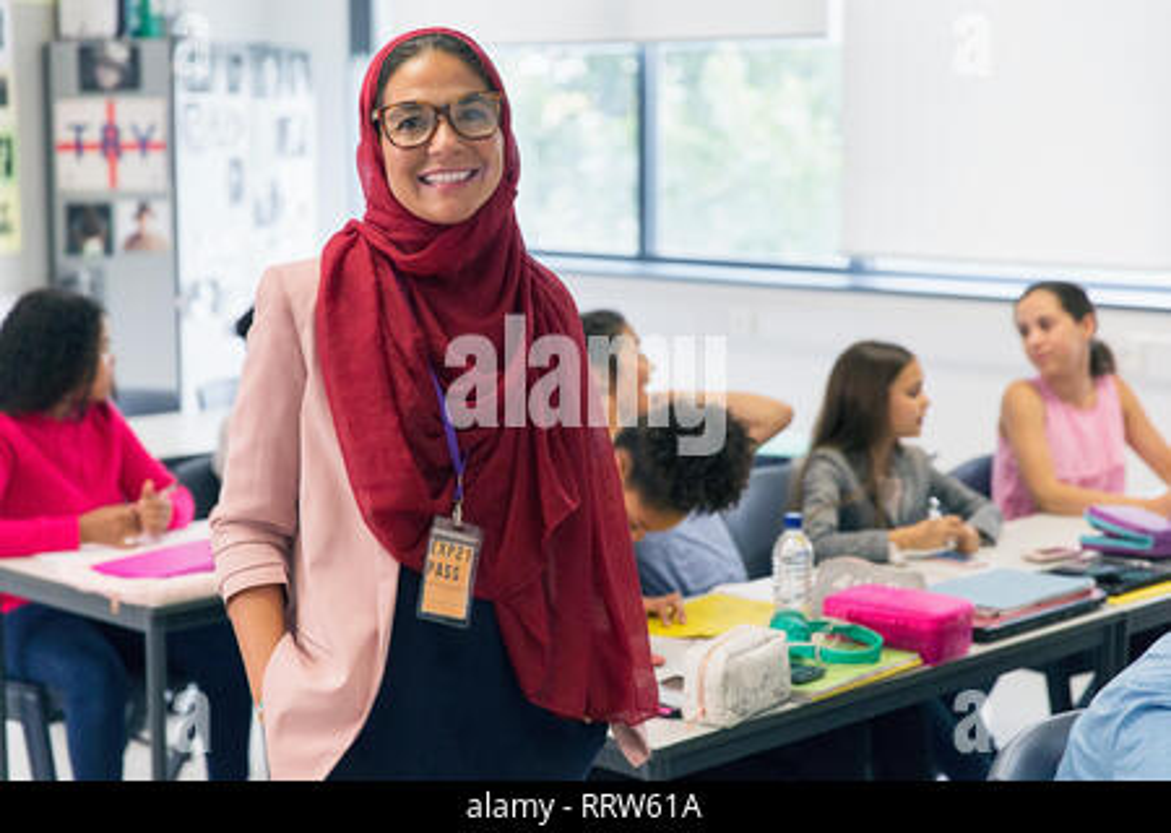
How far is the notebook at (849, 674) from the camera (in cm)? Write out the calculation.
Opposite edges: (792, 695), (917, 654)
True span ≈ 21.9 cm
Apparent span = √((917 - 792)² + (695 - 654)²) = 132 px
Focal length ≈ 1720 px
Depth = focal length · true span / apparent span = 1720 · 21.9 / 132 = 285.4 cm
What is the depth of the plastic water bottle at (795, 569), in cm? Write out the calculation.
Opposite edges: (795, 512), (790, 611)
True span ≈ 19.6 cm
Apparent span = √((795 - 790)² + (611 - 512)²) = 99 px
Depth = focal length · true span / apparent span = 1720 · 19.6 / 99 = 340.5 cm
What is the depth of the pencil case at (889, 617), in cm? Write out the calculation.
Opposite edges: (822, 603), (972, 638)
True span ≈ 27.3 cm
Apparent span = √((972 - 822)² + (638 - 603)²) = 154 px
Depth = focal length · true span / apparent span = 1720 · 27.3 / 154 = 304.9 cm
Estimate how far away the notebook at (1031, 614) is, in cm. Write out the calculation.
Opposite edges: (972, 631), (1104, 602)
True span ≈ 25.6 cm
Apparent span = √((1104 - 972)² + (631 - 602)²) = 135 px
Depth = focal length · true span / apparent span = 1720 · 25.6 / 135 = 326.2 cm
